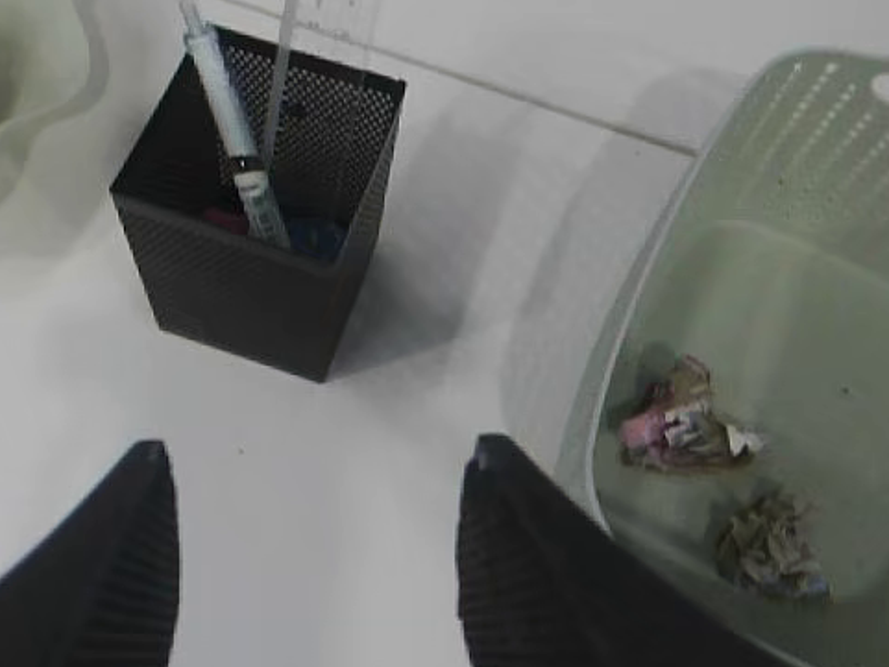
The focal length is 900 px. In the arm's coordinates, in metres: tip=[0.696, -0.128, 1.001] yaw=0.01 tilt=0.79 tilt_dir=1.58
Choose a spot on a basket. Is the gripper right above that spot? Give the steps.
Basket: at (248, 298)
Spot straight below the gripper: (303, 559)
Error right in the image: about -0.017 m
Error up in the image: about 0.079 m
Image right, in the arm's axes = (cos(yaw), sin(yaw)) = (cos(0.01), sin(0.01)) = (1.000, 0.010)
Image up, in the arm's axes = (-sin(yaw), cos(yaw)) = (-0.010, 1.000)
Move = error right * image right + error up * image up = -0.017 * (1.000, 0.010) + 0.079 * (-0.010, 1.000) = (-0.018, 0.079) m
New position = tip + move = (0.696, -0.128) + (-0.018, 0.079) = (0.678, -0.049) m
Distance to move = sqrt((-0.018)^2 + 0.079^2) = 0.081 m
Lined up (within 0.02 m)? 0.081 >= 0.02, so no
